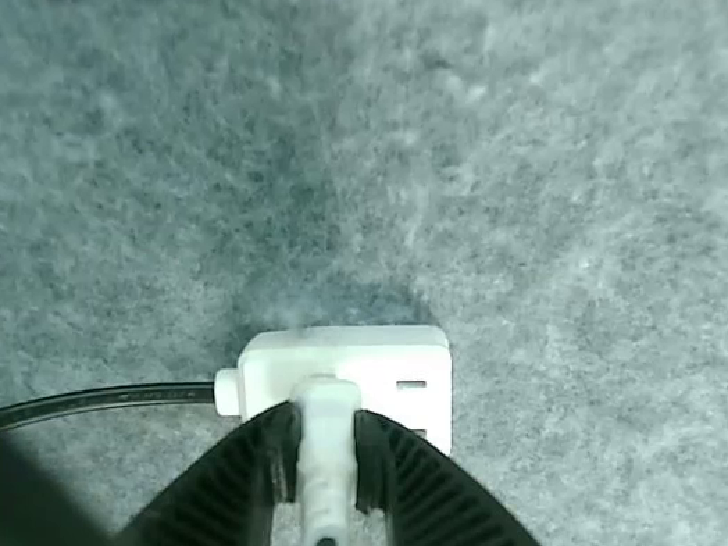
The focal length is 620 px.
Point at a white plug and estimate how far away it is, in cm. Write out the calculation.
Pixel: (396, 363)
Edges: (239, 357), (451, 392)
Size in the image = √((451 - 239)² + (392 - 357)²) = 215 px
True size ≈ 4.6 cm
Depth = focal length × true size / size in the image = 620 × 4.6 / 215 = 13.3 cm
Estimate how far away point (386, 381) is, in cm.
13.4
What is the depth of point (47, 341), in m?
0.157
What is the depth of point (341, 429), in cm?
12.1
